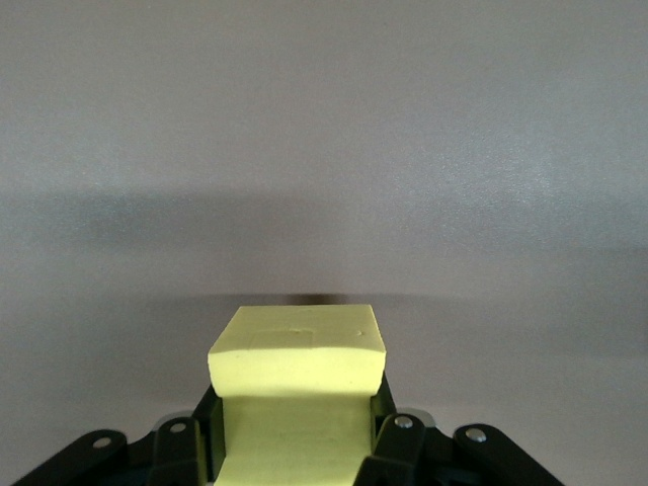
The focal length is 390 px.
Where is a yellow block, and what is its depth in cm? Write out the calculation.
Location: (296, 370)
Edges: (220, 395), (371, 395)
Size in the image = 371 - 220 = 151 px
Real size: about 5.1 cm
Depth = focal length * real size / size in the image = 390 * 5.1 / 151 = 13.2 cm
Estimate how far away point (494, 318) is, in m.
0.22
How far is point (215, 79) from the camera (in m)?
0.21
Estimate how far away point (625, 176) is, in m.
0.21
